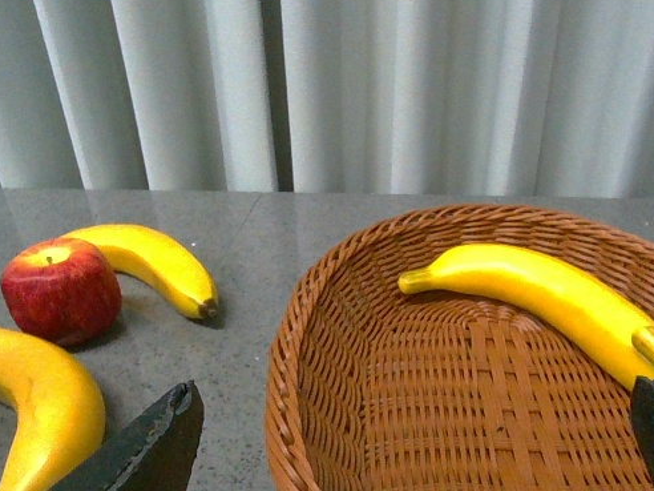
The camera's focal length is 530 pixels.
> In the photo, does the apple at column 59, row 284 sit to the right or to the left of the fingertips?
left
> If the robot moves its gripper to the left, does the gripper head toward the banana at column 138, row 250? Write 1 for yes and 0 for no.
1
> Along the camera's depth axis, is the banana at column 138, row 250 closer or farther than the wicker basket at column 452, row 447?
farther
